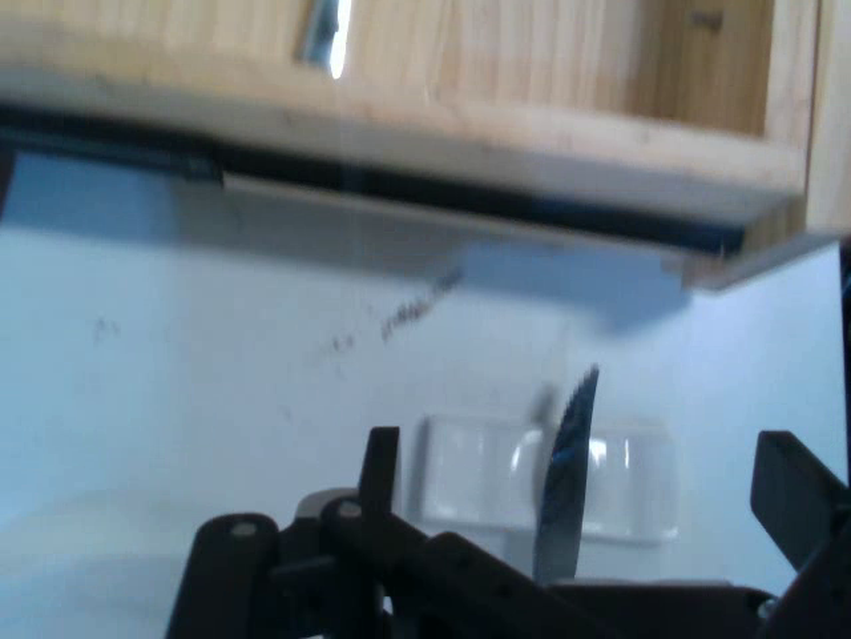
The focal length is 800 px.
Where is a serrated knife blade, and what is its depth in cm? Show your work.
Location: (568, 459)
Edge pixels: (547, 472), (587, 477)
Span in the image = √((587 − 547)² + (477 − 472)²) = 40 px
Actual span ≈ 1.5 cm
Depth = focal length × actual span ÷ span in the image = 800 × 1.5 ÷ 40 = 30.0 cm
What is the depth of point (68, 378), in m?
0.330
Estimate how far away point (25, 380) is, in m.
0.329
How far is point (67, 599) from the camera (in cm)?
31.4
